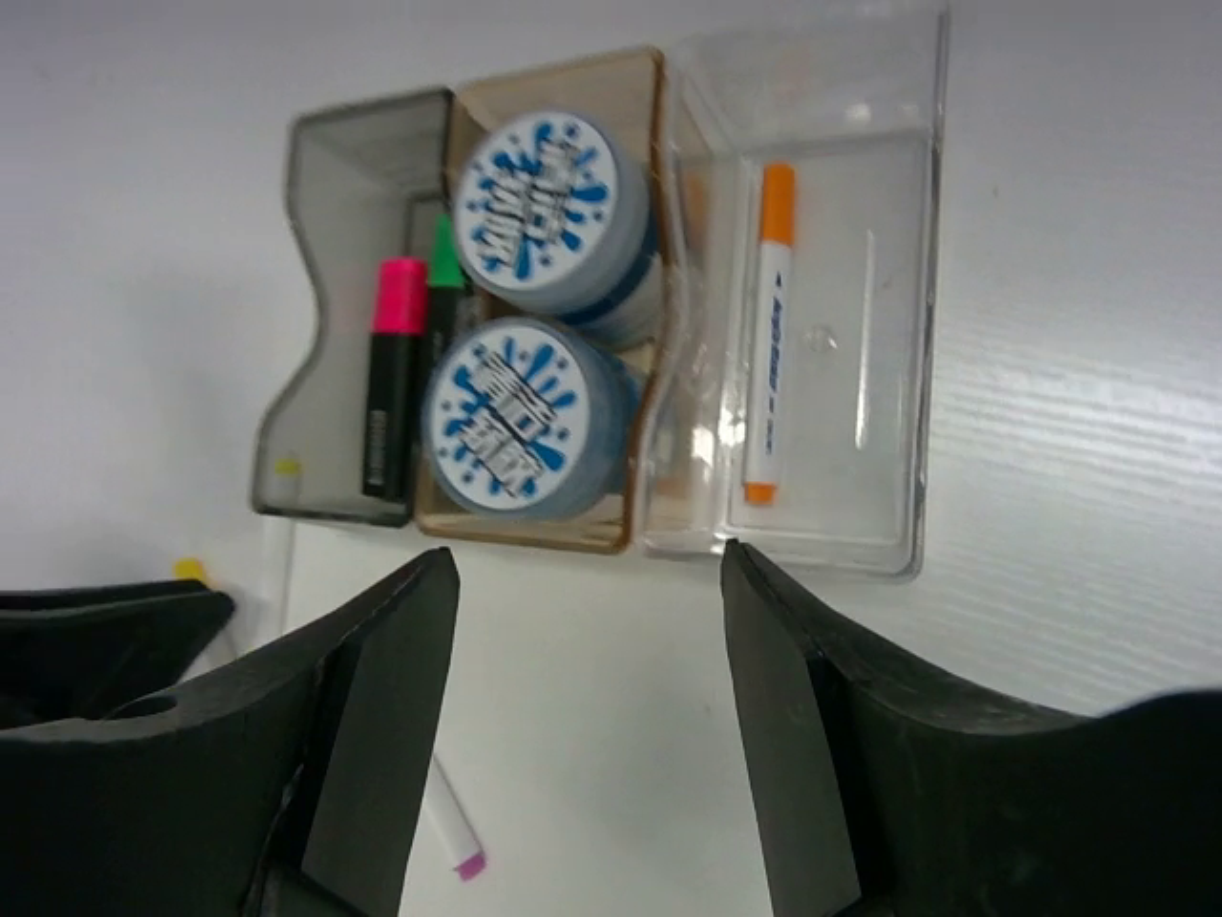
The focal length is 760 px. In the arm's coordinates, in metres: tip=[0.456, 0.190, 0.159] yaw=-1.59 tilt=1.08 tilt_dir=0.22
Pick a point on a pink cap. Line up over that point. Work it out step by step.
Pink cap: pixel (401, 314)
Where the gripper would land: (758, 568)
Gap right in the image ≈ -0.146 m
Gap up in the image ≈ 0.111 m
Image right, in the arm's axes = (cos(yaw), sin(yaw)) = (cos(-1.59), sin(-1.59)) = (-0.019, -1.000)
Image up, in the arm's axes = (-sin(yaw), cos(yaw)) = (1.000, -0.019)
Move = gap right * image right + gap up * image up = -0.146 * (-0.019, -1.000) + 0.111 * (1.000, -0.019) = (0.114, 0.144) m
Goal = tip + move = (0.456, 0.190) + (0.114, 0.144) = (0.570, 0.334) m
Length of the move = sqrt(0.114^2 + 0.144^2) = 0.184 m
Lined up to begin with (within 0.02 m)? 0.184 >= 0.02, so no
